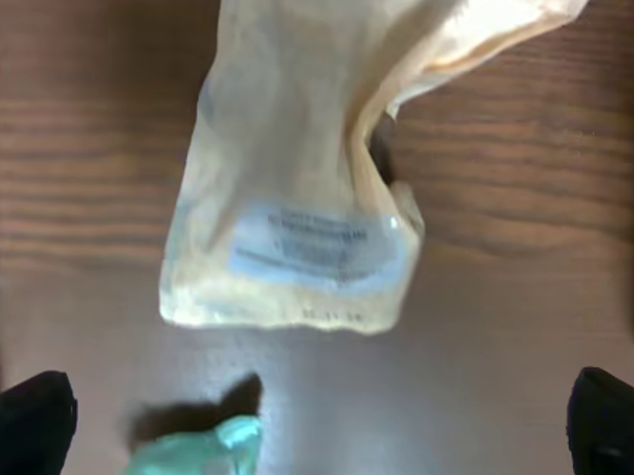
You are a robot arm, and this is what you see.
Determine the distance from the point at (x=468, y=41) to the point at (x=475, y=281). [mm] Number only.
120
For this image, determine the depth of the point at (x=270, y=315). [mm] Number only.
212
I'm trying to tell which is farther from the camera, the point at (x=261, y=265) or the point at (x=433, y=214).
point at (x=433, y=214)
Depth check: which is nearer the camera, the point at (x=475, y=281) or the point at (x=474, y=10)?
point at (x=474, y=10)
